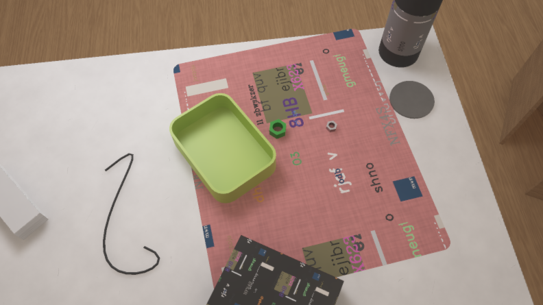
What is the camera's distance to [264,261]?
770 millimetres

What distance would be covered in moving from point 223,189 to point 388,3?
165.2 cm

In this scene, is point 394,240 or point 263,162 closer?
point 394,240

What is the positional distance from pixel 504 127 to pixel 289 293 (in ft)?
4.796

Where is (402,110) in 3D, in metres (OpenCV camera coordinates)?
(0.267, -0.087, 0.958)

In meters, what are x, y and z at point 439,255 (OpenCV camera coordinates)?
(0.296, 0.181, 0.826)

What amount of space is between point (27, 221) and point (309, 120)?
21.97 inches

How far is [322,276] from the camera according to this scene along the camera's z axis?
0.758m

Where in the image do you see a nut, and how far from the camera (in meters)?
[278,124], 0.939 meters

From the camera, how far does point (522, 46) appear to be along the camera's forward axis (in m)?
2.075

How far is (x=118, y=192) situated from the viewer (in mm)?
881

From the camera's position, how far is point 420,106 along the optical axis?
37.85 inches

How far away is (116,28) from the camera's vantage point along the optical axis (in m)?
2.147

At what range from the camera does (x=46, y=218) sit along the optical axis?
0.854m

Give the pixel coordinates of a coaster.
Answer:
(411, 99)

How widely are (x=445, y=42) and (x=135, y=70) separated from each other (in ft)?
5.087

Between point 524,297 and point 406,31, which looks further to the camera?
point 406,31

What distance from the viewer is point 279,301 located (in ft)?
2.429

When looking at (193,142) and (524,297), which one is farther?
(193,142)

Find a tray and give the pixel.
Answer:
(223, 147)
